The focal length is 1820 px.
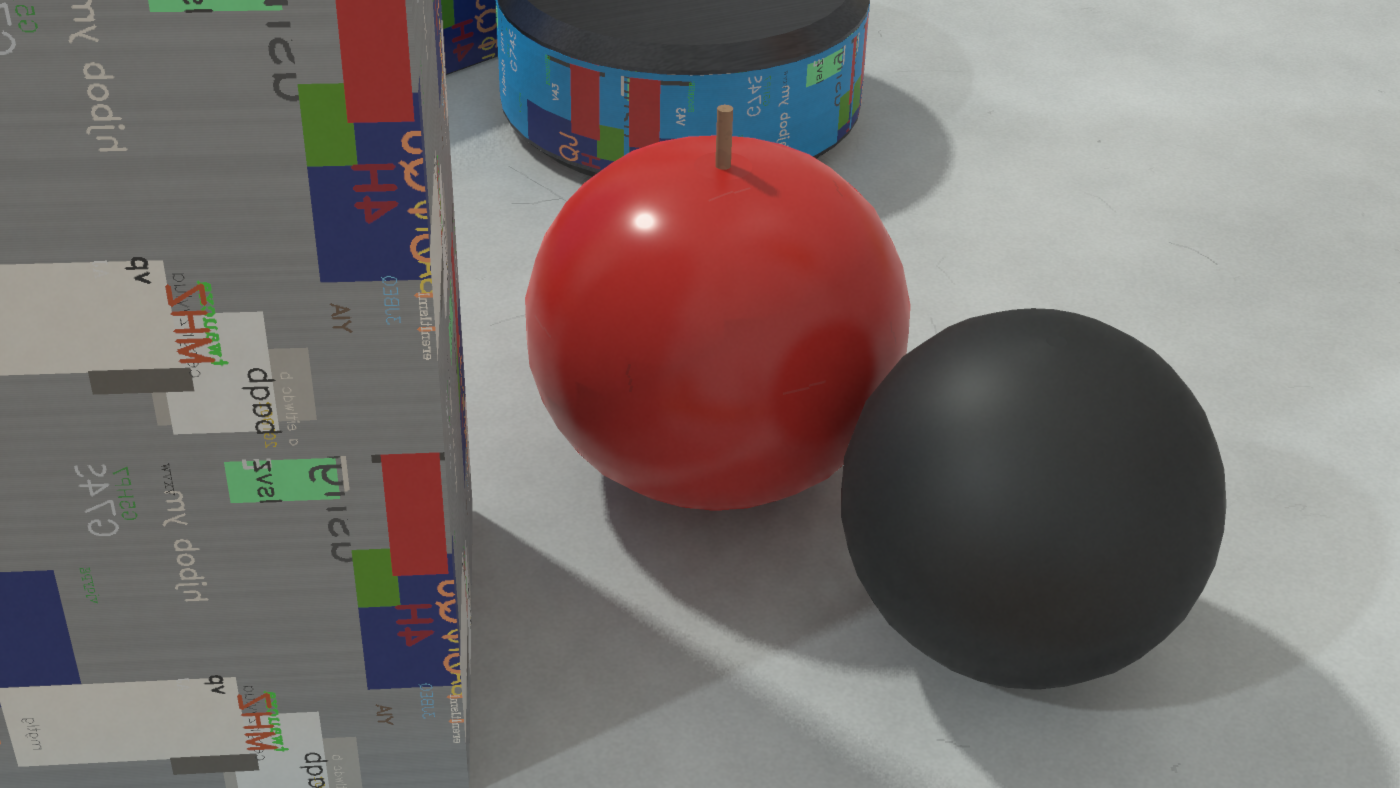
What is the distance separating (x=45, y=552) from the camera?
0.228 metres

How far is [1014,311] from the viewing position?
26.9cm

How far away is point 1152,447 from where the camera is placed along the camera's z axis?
25.0 centimetres

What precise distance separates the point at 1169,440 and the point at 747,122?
163 mm

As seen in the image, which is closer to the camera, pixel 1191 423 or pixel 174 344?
pixel 174 344

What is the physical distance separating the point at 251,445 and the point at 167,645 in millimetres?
36

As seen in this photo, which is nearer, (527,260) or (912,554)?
(912,554)

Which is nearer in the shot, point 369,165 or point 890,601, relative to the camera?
point 369,165

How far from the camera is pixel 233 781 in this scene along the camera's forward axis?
0.838ft

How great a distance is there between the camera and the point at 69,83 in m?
0.192

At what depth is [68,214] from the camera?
20.1cm

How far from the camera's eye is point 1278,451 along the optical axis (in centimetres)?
33.2

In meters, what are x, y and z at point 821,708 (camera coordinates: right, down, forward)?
(0.018, 0.048, 0.277)

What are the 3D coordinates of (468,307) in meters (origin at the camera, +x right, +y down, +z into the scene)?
(-0.046, -0.017, 0.363)

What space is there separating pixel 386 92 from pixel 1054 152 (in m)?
0.255

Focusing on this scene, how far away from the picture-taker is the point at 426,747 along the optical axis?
25.5 cm
